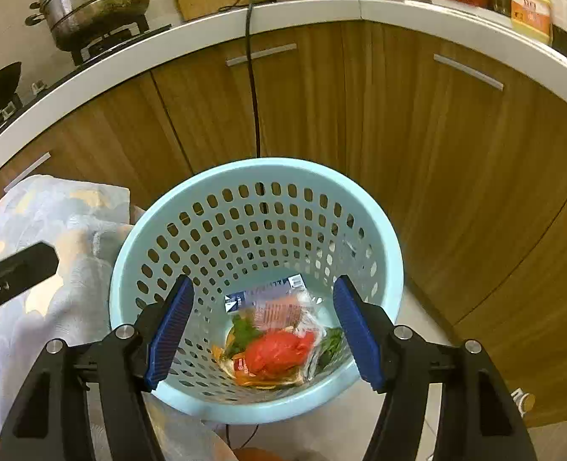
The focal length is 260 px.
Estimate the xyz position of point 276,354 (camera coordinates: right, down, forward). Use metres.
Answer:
(-0.005, 0.138, 0.265)

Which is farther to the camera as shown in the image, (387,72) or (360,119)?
(360,119)

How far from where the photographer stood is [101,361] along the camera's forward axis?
5.6 centimetres

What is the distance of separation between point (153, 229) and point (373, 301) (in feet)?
0.780

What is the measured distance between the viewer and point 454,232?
1.657 ft

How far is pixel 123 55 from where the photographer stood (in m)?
0.275

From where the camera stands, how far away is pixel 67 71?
1.776 feet

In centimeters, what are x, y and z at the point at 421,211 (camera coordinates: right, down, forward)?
(34.7, -4.5, 59.1)

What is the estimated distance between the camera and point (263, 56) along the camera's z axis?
0.402 metres

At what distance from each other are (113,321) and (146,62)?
372mm

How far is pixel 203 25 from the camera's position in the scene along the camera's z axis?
305mm

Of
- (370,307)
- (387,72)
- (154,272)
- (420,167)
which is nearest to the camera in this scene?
(370,307)

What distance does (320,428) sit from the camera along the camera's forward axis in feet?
1.795

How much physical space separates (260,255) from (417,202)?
43.1cm

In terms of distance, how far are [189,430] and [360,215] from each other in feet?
0.847

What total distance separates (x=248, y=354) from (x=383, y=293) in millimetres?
180

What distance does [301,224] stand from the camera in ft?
1.115

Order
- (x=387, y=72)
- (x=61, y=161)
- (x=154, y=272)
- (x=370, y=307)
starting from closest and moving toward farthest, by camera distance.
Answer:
(x=370, y=307) < (x=154, y=272) < (x=61, y=161) < (x=387, y=72)

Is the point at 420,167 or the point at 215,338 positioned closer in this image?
the point at 215,338

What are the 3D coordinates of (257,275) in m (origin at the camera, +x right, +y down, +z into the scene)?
(-0.042, 0.074, 0.424)

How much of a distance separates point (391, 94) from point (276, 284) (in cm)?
46.8

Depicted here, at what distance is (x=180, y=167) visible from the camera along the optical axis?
18.93 inches

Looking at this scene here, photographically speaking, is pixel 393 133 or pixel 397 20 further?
pixel 393 133
